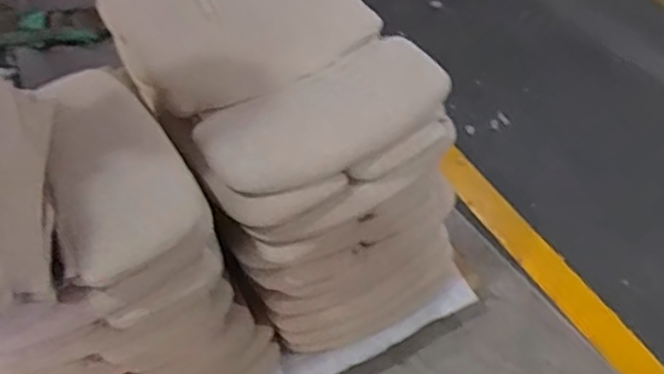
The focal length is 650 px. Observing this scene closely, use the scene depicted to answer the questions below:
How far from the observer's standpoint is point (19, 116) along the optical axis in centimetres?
102.1

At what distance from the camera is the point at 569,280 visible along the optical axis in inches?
73.03

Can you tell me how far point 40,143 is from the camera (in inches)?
40.42

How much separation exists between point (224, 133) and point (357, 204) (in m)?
0.264

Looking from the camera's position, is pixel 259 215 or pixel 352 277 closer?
pixel 259 215

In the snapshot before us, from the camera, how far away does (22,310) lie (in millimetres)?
876

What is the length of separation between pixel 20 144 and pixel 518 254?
1347 mm

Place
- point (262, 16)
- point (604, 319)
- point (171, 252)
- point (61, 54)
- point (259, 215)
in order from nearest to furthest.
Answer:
point (171, 252)
point (259, 215)
point (262, 16)
point (604, 319)
point (61, 54)

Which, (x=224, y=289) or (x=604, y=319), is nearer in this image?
(x=224, y=289)

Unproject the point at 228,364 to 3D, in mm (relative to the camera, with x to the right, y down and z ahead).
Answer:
(-212, 362, 1329)

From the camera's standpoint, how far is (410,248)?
1.402m

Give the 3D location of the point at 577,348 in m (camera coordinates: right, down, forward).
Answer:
(0.588, 0.388, 1.560)

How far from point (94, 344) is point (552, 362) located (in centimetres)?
106.9

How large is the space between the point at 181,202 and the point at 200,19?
639mm

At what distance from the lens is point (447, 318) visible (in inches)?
64.18

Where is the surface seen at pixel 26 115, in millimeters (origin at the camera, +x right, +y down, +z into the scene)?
(-491, -115, 1048)

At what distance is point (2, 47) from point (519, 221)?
73.51 inches

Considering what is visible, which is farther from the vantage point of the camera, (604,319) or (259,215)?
(604,319)

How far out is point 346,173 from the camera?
1125mm

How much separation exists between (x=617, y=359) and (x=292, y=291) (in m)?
0.988

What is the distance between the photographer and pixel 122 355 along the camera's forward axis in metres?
1.116

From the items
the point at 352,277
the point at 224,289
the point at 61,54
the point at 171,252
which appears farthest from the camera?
the point at 61,54

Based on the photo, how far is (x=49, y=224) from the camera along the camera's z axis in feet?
3.117
